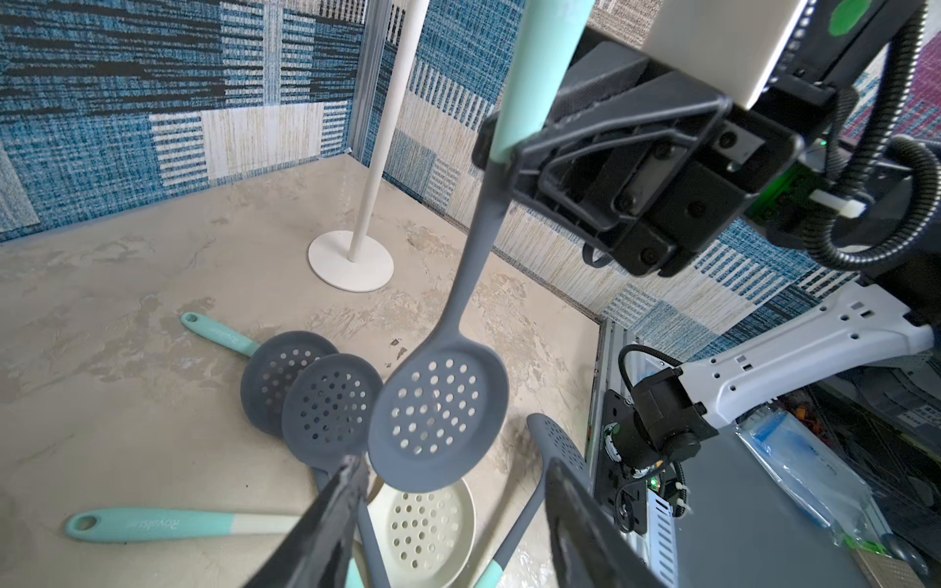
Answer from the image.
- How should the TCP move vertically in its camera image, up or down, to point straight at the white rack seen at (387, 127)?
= up
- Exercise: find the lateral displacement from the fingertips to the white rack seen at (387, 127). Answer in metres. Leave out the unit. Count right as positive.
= -0.083
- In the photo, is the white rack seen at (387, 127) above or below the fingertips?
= above
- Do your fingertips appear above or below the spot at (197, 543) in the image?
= above
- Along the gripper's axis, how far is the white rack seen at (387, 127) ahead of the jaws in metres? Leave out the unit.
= 0.384
